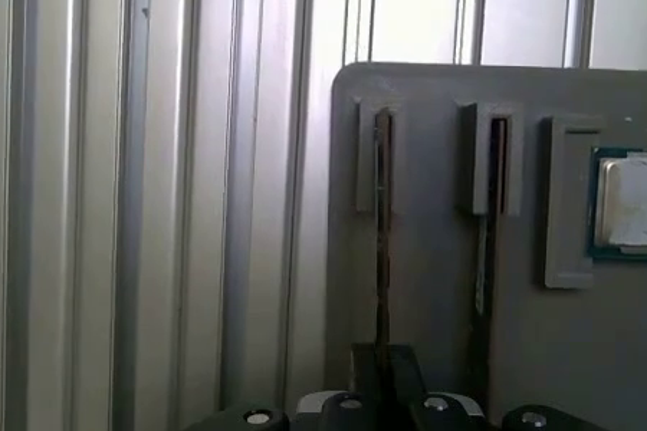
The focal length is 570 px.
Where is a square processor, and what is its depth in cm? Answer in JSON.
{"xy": [644, 188], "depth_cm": 18.5}
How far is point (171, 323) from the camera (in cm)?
20.6
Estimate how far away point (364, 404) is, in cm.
11.7
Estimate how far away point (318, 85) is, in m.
0.200
